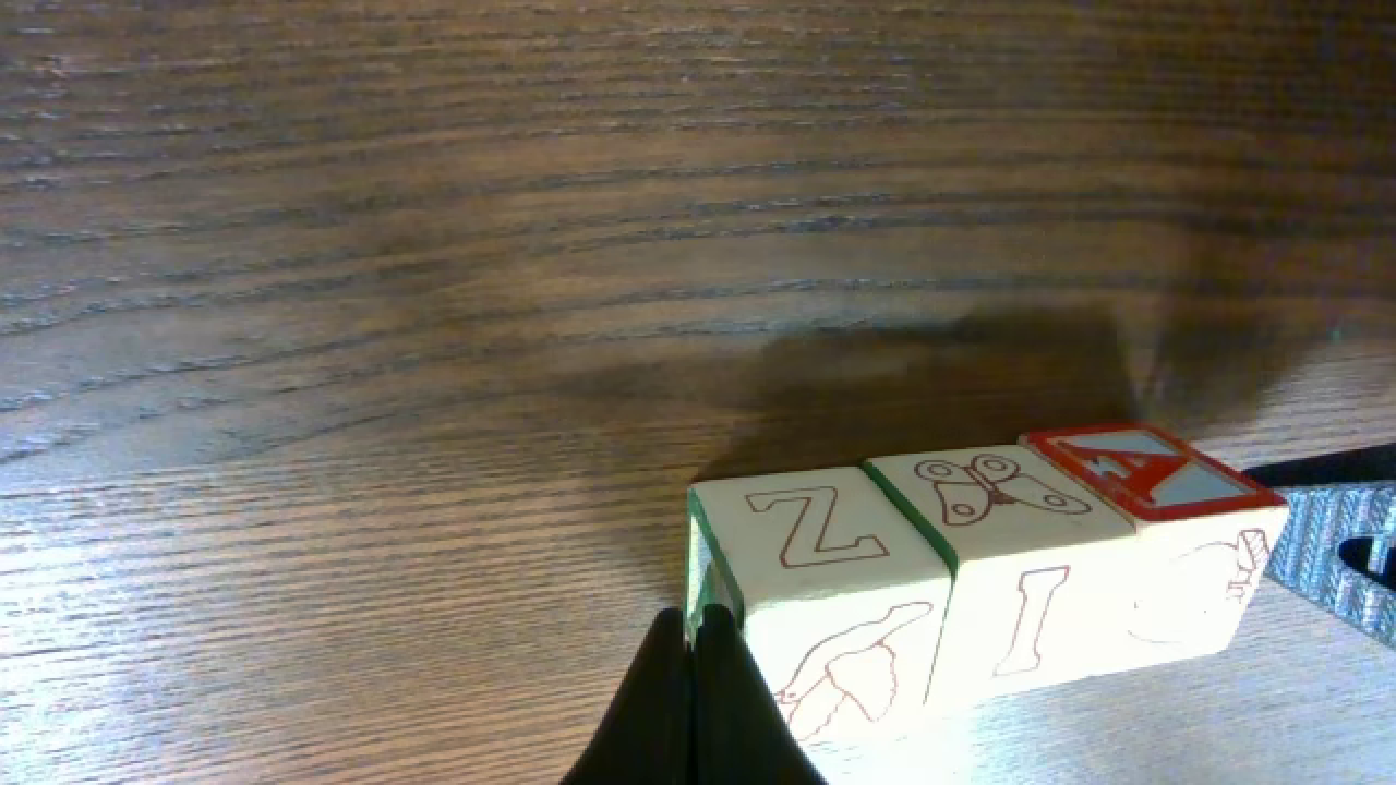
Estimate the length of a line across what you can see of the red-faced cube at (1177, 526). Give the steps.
Actual size ≈ 3.9 cm
Edges: (1133, 424), (1227, 642)
Apparent size = sqrt((1227 - 1133)^2 + (642 - 424)^2) = 237 px
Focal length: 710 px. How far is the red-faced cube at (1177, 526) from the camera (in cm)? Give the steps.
Depth = focal length * actual size / apparent size = 710 * 3.9 / 237 = 11.7 cm
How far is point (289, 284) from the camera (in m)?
0.090
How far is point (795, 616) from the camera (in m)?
0.093
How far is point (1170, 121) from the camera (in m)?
0.112
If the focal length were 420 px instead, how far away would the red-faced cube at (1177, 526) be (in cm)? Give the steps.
Depth = focal length * actual size / apparent size = 420 * 3.9 / 237 = 6.9 cm
